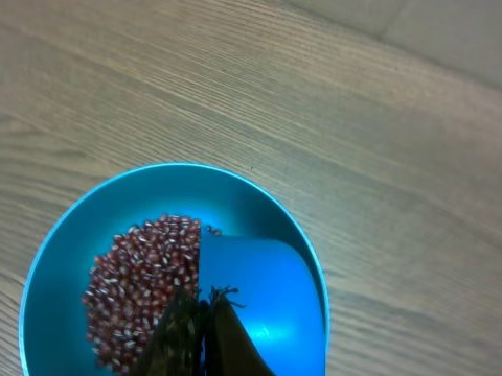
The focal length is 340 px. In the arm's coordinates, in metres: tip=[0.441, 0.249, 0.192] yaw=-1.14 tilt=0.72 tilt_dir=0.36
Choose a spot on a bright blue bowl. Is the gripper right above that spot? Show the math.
Bright blue bowl: at (201, 191)
Going straight down, the gripper lands at: (195, 295)
Offset right in the picture ≈ 0.002 m
Offset up in the picture ≈ 0.069 m
Picture right, in the arm's axes = (cos(yaw), sin(yaw)) = (cos(-1.14), sin(-1.14)) = (0.418, -0.909)
Picture up, in the arm's axes = (-sin(yaw), cos(yaw)) = (0.909, 0.418)
Move = offset right · picture right + offset up · picture up = 0.002 · (0.418, -0.909) + 0.069 · (0.909, 0.418) = (0.064, 0.027) m
Goal = tip + move = (0.441, 0.249) + (0.064, 0.027) = (0.505, 0.276) m
Distance to move = √(0.064² + 0.027²) = 0.069 m
Lined up (within 0.02 m)? 0.069 ≥ 0.02, so no
